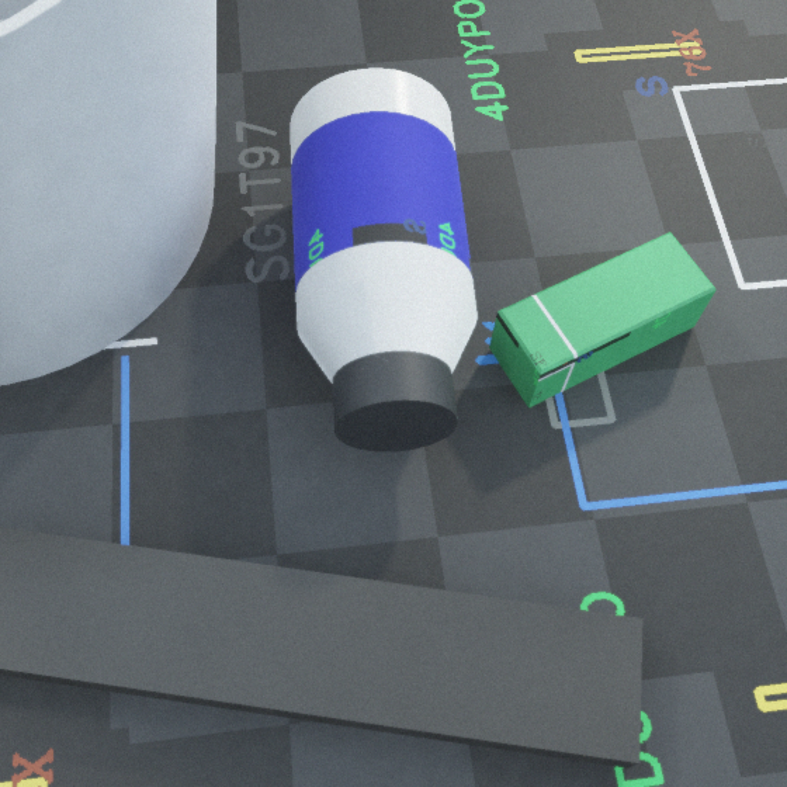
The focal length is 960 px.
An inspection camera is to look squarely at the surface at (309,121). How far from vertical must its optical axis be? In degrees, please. approximately 48°
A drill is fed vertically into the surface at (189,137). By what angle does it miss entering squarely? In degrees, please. approximately 82°
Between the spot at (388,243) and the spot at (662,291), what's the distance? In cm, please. approximately 8 centimetres
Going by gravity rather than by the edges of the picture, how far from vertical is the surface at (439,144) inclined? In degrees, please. approximately 44°
